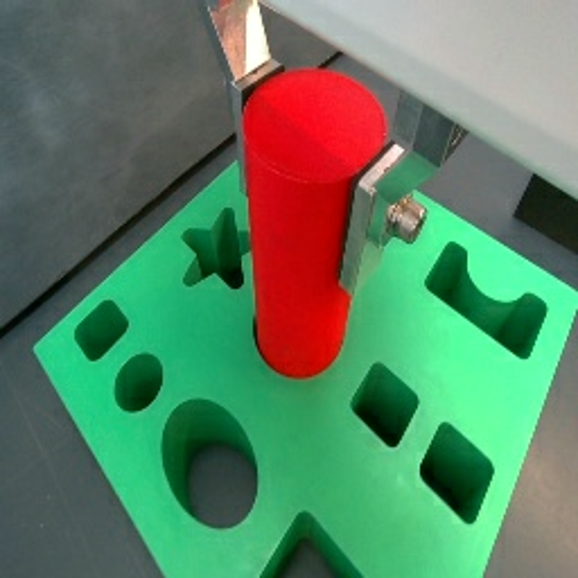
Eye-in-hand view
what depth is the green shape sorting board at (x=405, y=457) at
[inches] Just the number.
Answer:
6.5
